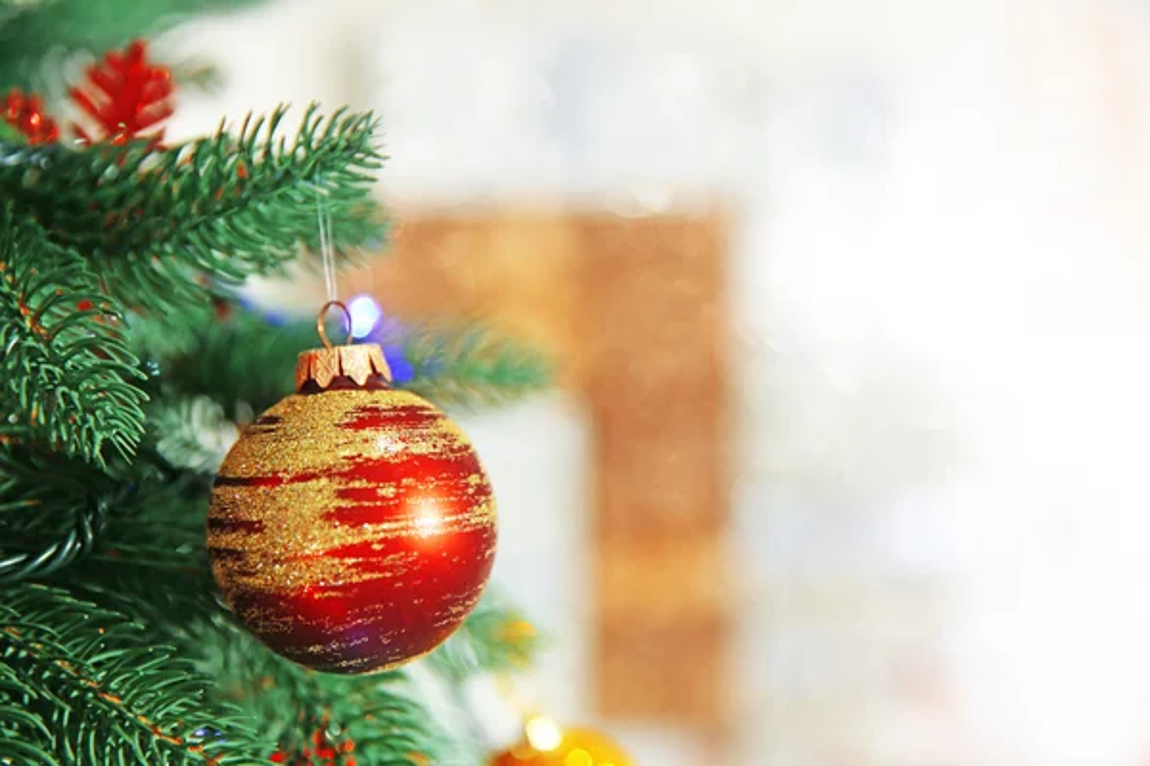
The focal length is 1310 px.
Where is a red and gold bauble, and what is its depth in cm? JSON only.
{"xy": [353, 521], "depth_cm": 24.8}
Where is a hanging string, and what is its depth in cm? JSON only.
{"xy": [326, 246], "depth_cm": 31.0}
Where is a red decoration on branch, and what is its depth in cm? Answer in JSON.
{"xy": [125, 96], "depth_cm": 29.7}
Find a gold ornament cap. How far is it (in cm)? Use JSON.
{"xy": [340, 360], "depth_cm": 26.7}
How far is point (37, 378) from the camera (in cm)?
23.8
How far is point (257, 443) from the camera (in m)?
0.26
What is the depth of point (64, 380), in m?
0.24
